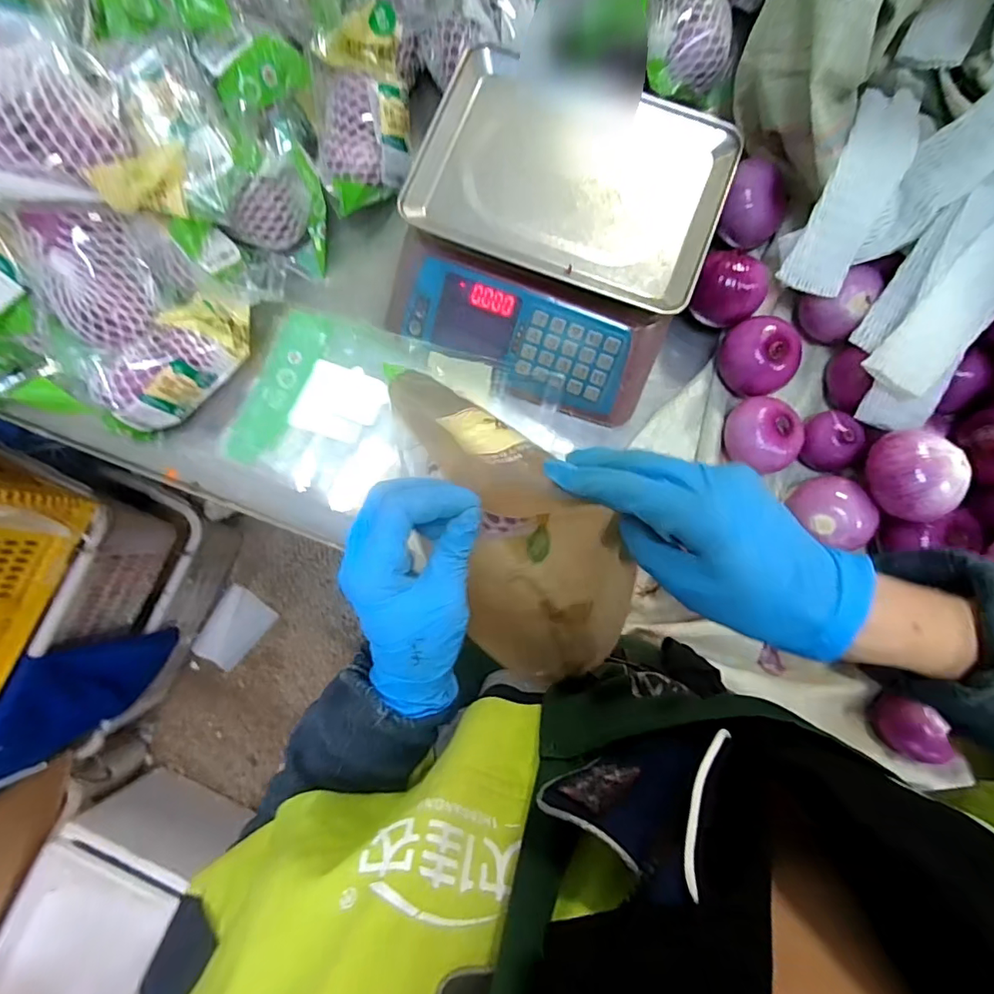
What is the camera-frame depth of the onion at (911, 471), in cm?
51.8
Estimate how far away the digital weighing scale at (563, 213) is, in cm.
58.2
